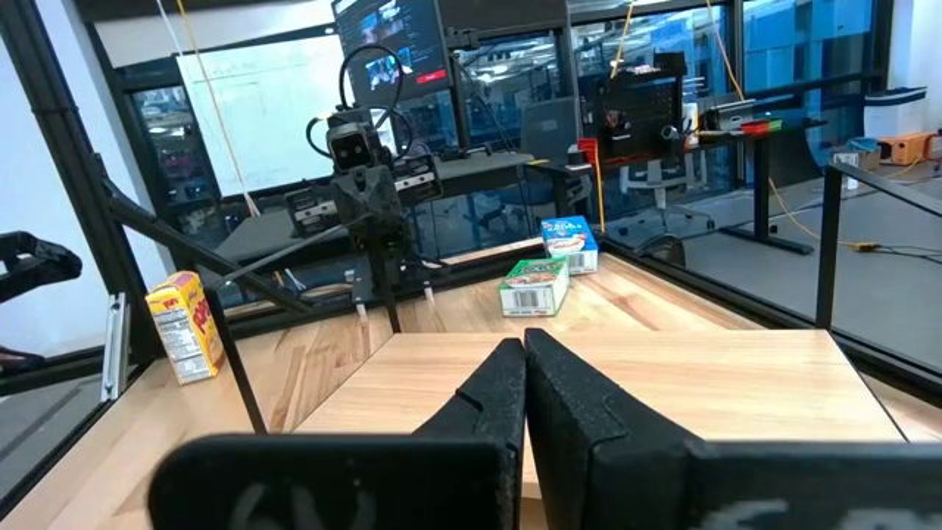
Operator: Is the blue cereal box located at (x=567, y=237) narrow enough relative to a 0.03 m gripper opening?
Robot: nope
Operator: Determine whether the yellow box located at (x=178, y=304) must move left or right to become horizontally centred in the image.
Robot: right
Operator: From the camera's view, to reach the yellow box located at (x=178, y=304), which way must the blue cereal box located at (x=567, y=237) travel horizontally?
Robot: left
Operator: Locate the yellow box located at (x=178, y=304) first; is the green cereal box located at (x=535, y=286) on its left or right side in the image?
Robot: right
